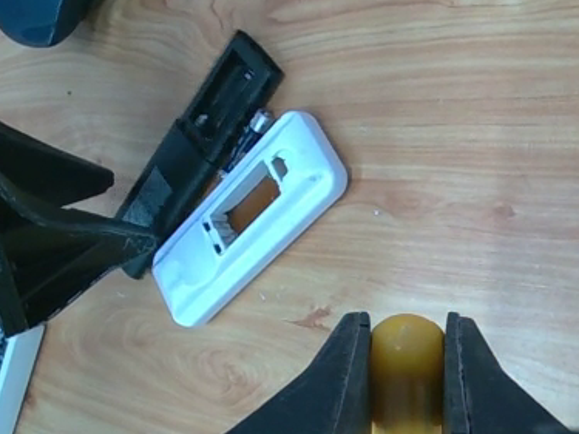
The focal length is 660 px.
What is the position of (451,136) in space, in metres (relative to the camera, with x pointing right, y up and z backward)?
(0.072, 0.035, -0.285)

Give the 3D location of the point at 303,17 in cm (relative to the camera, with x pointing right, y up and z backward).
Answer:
(0.9, 10.0, -34.3)

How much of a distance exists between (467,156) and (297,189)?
0.081 m

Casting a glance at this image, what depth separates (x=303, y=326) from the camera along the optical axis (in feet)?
1.100

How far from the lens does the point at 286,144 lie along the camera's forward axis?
1.045 feet

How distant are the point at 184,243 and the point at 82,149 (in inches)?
5.37

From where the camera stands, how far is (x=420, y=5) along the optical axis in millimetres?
298

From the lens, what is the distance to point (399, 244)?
30.1cm

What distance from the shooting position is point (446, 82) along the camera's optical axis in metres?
0.288

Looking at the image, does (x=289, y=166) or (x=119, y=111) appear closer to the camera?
(x=289, y=166)

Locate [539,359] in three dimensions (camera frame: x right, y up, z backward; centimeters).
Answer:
(10.2, -5.8, -25.5)

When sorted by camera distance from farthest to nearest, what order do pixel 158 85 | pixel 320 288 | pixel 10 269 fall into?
pixel 158 85 > pixel 320 288 > pixel 10 269

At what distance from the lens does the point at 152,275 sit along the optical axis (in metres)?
0.412

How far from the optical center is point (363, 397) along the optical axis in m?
0.101

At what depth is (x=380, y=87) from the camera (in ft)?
1.018

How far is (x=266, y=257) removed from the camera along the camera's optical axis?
1.102ft

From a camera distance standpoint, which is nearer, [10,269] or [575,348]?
[575,348]

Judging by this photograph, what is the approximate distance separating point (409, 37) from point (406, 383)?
0.206m

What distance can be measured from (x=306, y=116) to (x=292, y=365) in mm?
124

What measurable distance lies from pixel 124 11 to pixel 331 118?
0.179 m

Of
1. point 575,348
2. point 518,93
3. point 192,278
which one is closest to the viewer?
point 575,348

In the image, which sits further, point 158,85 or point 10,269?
point 158,85

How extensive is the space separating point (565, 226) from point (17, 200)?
21.9 cm
